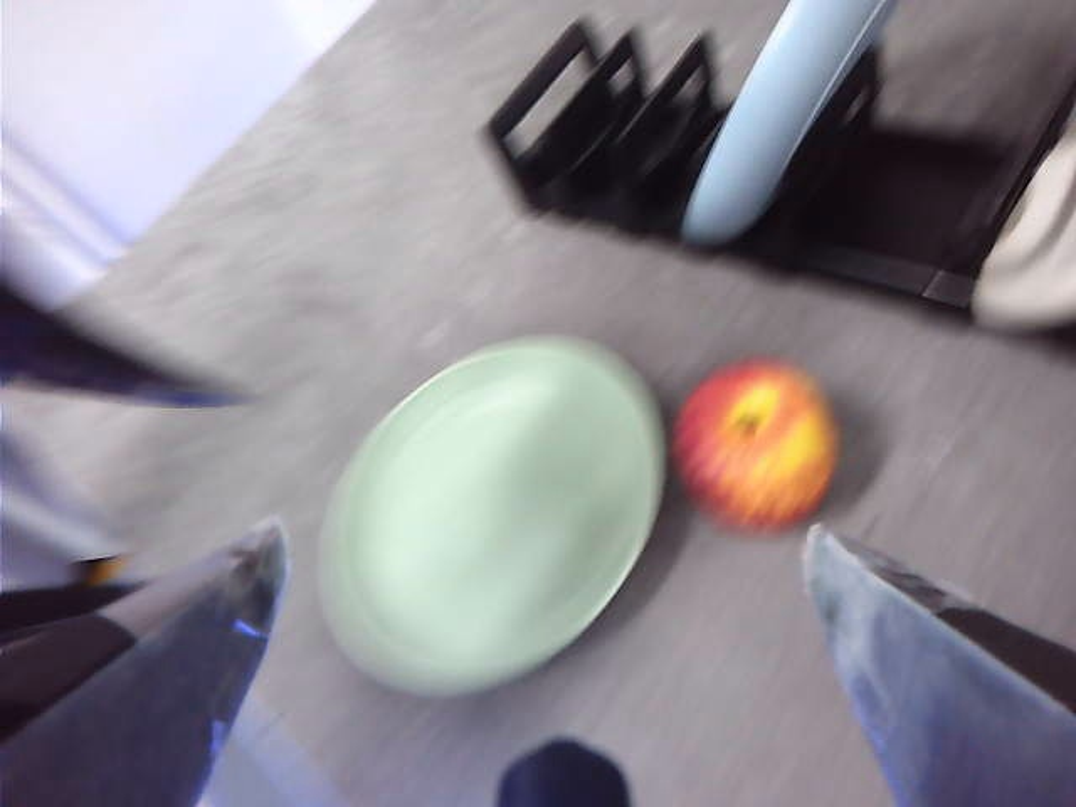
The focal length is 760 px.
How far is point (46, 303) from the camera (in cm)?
24.6
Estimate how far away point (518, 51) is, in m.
0.710
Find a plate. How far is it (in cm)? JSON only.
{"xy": [495, 505], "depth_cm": 44.5}
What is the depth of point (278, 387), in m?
0.578
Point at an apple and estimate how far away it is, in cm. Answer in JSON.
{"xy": [757, 427], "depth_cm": 34.0}
